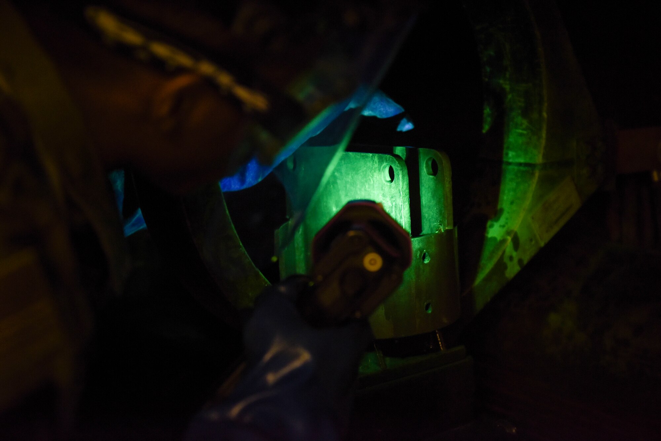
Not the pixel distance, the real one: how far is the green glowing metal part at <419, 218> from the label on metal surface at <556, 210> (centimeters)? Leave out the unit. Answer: 15.5
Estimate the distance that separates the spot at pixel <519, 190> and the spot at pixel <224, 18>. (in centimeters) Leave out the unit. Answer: 39.6
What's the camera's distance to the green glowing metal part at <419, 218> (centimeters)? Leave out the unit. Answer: 62.5
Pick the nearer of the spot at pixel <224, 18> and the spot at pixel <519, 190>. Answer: spot at pixel <224, 18>
